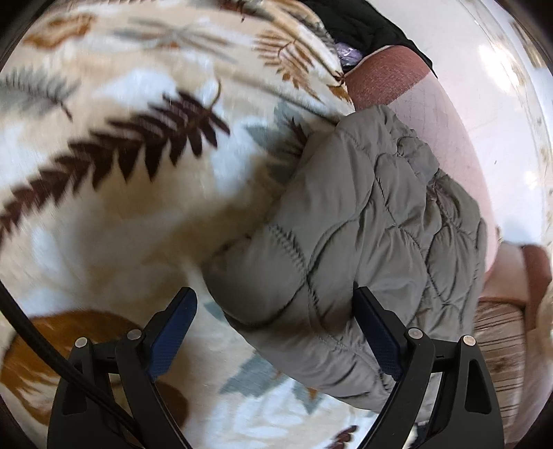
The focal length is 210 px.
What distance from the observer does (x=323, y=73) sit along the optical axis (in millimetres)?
283

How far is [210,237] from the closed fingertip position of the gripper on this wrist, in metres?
0.05

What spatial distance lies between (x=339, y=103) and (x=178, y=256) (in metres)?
0.33

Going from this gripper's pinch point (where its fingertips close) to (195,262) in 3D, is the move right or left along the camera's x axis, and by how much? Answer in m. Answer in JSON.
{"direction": "left", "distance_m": 0.051}

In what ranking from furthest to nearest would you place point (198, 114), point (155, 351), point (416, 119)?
point (416, 119) → point (198, 114) → point (155, 351)

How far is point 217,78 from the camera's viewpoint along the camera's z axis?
0.15 m

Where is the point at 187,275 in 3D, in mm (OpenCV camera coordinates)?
(-55, 28, 124)

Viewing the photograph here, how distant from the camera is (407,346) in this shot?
60 mm

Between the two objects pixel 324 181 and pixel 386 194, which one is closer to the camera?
pixel 324 181

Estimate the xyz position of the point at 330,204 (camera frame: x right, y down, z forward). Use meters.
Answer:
(0.031, -0.015, 0.116)

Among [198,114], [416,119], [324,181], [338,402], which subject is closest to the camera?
[324,181]

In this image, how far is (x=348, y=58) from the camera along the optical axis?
331 millimetres

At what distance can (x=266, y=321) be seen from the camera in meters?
0.10

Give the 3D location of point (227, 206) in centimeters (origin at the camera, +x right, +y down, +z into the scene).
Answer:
(-3.4, -1.8, 14.9)

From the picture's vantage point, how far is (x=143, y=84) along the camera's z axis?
10.4 cm

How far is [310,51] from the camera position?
10.44 inches

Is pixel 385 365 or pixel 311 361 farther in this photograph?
pixel 311 361

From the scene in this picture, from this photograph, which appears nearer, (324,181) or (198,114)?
(324,181)

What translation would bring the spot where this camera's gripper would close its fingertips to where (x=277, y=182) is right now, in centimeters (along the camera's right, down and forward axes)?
(0.2, -7.6, 5.0)

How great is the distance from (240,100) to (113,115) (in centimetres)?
11.4

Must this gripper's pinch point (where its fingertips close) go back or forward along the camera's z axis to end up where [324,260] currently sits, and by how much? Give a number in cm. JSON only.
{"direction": "back", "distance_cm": 2.1}

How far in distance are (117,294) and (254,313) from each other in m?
0.08

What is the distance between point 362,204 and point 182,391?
173mm

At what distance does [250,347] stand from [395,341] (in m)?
0.11

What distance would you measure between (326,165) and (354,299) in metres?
0.08

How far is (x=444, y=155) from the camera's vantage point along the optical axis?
327mm

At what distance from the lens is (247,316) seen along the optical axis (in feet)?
0.33
